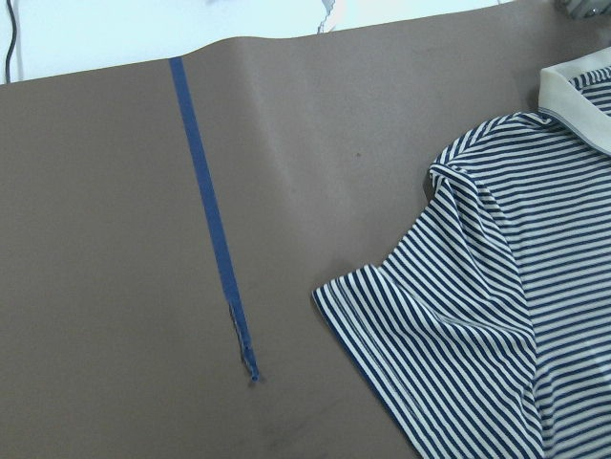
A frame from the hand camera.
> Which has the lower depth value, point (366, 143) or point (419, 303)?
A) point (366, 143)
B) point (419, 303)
B) point (419, 303)
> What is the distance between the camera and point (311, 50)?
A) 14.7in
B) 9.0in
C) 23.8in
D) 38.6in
A) 14.7in
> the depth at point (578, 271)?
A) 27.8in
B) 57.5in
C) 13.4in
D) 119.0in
C) 13.4in
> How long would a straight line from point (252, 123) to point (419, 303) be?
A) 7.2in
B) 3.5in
A) 7.2in
